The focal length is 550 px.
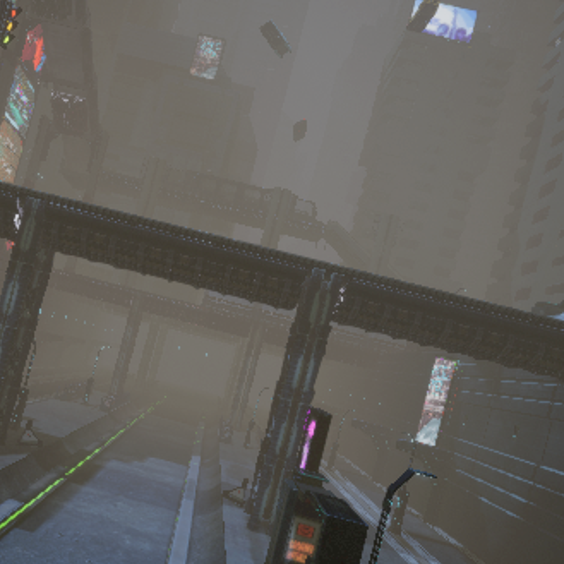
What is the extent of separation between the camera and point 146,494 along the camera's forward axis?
27908 millimetres

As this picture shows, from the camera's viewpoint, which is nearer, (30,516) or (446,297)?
(30,516)

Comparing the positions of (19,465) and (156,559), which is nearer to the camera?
(156,559)

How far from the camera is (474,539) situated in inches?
1280

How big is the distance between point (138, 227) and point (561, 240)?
164 ft

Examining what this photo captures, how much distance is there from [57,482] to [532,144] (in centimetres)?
6987

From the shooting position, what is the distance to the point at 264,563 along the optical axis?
733 inches

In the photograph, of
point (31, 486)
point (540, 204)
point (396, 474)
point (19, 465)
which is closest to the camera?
point (31, 486)

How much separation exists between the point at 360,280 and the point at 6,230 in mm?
16209

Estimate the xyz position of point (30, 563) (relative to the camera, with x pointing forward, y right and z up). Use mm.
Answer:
(16049, -8278, -9270)

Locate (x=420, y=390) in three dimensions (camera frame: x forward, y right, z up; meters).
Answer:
(46.34, 10.78, -9.05)

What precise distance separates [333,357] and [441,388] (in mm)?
18492

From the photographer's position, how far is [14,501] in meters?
19.1

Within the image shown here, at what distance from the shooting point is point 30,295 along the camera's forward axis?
24.4 meters

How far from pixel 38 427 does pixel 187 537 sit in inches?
613

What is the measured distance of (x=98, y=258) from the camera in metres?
24.6

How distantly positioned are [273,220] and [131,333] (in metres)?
25.0

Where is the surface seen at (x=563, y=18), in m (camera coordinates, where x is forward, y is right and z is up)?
(79.56, 33.66, 32.06)

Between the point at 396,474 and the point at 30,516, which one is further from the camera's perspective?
the point at 396,474

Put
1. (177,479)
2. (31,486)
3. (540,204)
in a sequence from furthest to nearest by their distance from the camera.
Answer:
(540,204)
(177,479)
(31,486)

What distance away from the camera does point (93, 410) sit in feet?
146

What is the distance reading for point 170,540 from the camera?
2209cm

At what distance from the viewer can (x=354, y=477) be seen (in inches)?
1900
